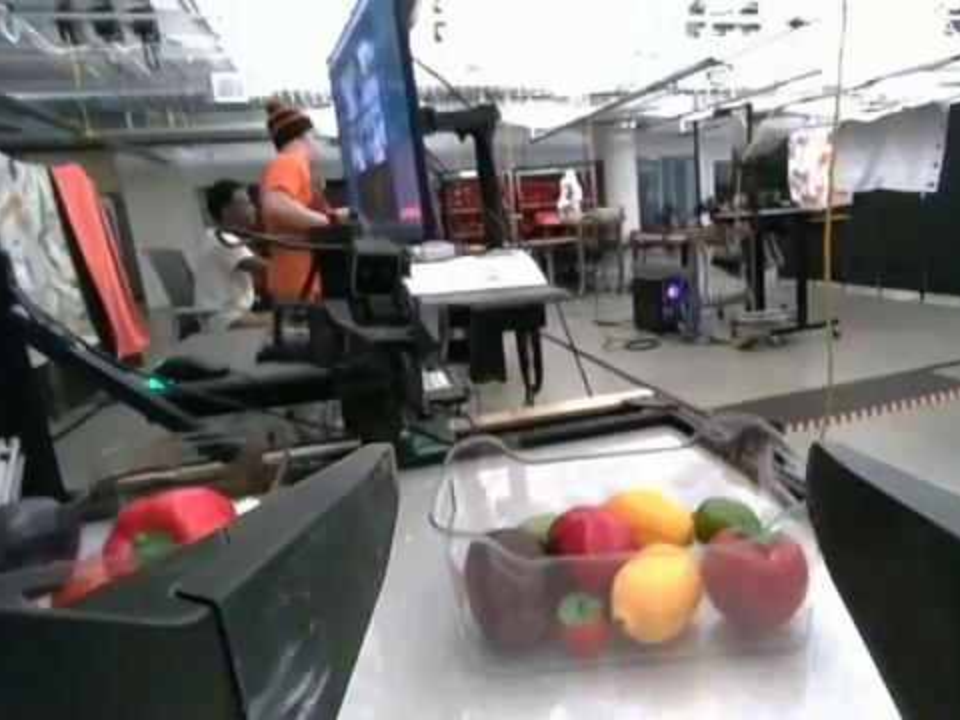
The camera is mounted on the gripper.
How far left/right must the TCP travel to sit in line with the red pepper at (171, 519)? Roughly is fine. 10 inches left.
How far to go forward till I'm level with the red pepper at (171, 519)? Roughly is fine. ~10 inches.
Per the end effector's camera, does it need to go up or down to point at the red pepper at (171, 519)? Down.
